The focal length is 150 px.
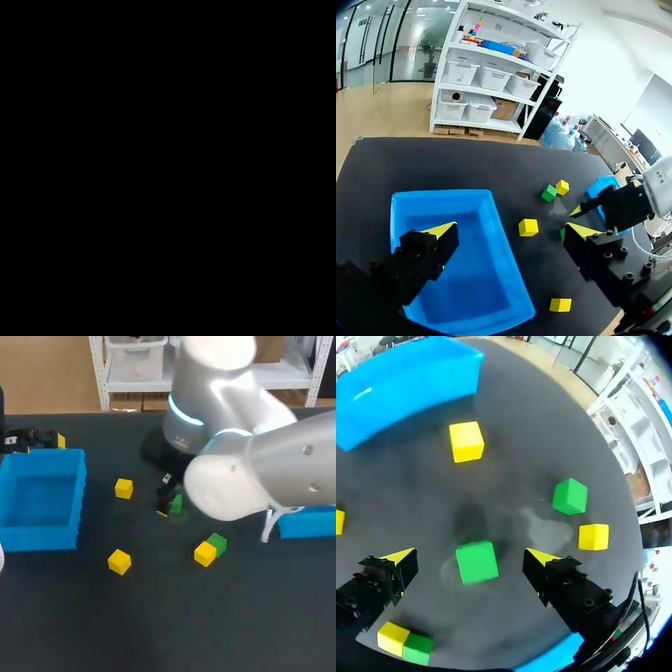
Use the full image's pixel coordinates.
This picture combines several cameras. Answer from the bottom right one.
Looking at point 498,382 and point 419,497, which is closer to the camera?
point 419,497

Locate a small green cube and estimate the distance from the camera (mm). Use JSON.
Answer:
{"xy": [476, 561], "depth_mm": 102}

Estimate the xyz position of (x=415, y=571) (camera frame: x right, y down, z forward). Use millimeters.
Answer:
(-63, 52, 87)

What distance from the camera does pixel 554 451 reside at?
181mm

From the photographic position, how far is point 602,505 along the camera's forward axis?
18.6 cm

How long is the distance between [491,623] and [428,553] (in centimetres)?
10.4

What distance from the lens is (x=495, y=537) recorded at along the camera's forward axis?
0.14m

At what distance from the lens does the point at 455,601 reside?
0.12 m

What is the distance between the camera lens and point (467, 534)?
13.6cm

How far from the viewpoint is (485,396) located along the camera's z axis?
0.585ft

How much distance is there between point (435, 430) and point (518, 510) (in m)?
0.14

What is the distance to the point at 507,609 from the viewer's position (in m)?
0.13

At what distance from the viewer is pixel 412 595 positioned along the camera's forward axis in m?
0.11

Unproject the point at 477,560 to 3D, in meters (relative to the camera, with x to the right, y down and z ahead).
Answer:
(-0.019, 0.042, 0.102)

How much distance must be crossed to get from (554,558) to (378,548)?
0.534 feet

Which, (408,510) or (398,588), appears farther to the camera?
(408,510)

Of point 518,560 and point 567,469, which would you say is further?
point 567,469

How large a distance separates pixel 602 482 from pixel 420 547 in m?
0.26
